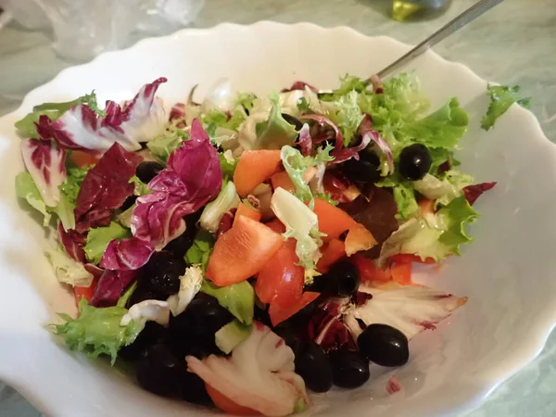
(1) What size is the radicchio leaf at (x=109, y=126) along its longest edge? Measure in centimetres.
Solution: 7.4 centimetres
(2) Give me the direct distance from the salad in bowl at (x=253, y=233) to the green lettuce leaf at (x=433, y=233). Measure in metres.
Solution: 0.110 metres
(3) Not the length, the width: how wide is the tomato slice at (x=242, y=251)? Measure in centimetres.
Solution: 2.6 centimetres
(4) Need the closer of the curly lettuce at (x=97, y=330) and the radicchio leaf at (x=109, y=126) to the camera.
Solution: The curly lettuce
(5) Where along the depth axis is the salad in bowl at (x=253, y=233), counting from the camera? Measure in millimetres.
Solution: 409 millimetres
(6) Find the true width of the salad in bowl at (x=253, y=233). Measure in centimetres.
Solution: 23.0 centimetres
